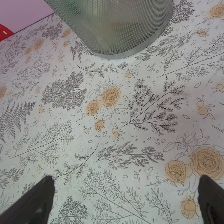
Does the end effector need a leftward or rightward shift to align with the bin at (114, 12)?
left
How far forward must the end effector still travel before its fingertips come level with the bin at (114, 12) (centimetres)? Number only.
18.8
